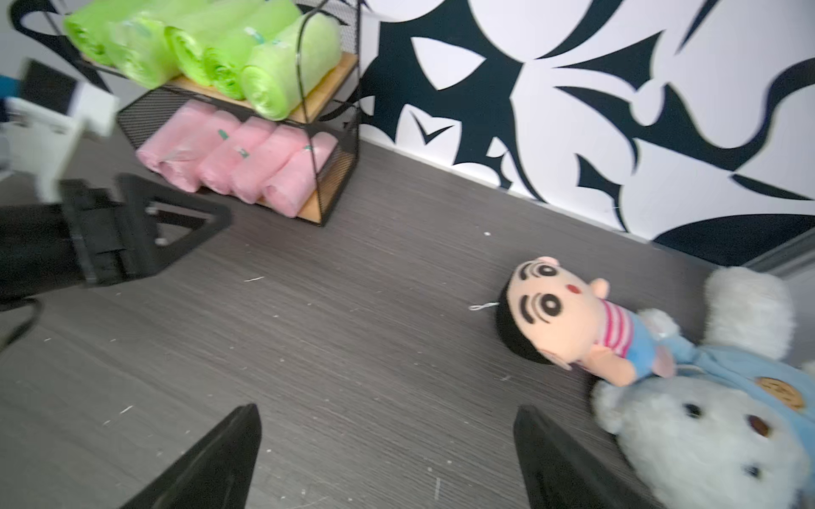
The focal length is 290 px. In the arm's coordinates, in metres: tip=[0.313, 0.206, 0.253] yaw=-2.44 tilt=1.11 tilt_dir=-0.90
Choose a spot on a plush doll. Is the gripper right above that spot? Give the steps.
Plush doll: at (558, 322)
Where the gripper would land: (377, 463)
Error right in the image: about 0.177 m
Error up in the image: about 0.109 m
Image right, in the arm's axes = (cos(yaw), sin(yaw)) = (cos(-2.44), sin(-2.44)) = (-0.764, -0.645)
Image up, in the arm's axes = (-sin(yaw), cos(yaw)) = (0.645, -0.764)
Move = error right * image right + error up * image up = 0.177 * (-0.764, -0.645) + 0.109 * (0.645, -0.764) = (-0.065, -0.197) m
Target = tip + move = (0.313, 0.206) + (-0.065, -0.197) = (0.248, 0.009) m
Distance to move = sqrt((-0.065)^2 + (-0.197)^2) = 0.207 m
Lined up (within 0.02 m)? 0.207 >= 0.02, so no
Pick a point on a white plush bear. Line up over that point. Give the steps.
White plush bear: at (714, 428)
Where the gripper would land: (377, 463)
Error right in the image: about 0.297 m
Error up in the image: about 0.026 m
Image right, in the arm's axes = (cos(yaw), sin(yaw)) = (cos(-2.44), sin(-2.44)) = (-0.764, -0.645)
Image up, in the arm's axes = (-sin(yaw), cos(yaw)) = (0.645, -0.764)
Move = error right * image right + error up * image up = 0.297 * (-0.764, -0.645) + 0.026 * (0.645, -0.764) = (-0.210, -0.211) m
Target = tip + move = (0.313, 0.206) + (-0.210, -0.211) = (0.103, -0.005) m
Distance to move = sqrt((-0.210)^2 + (-0.211)^2) = 0.298 m
Already lined up (within 0.02 m)? 0.298 >= 0.02, so no
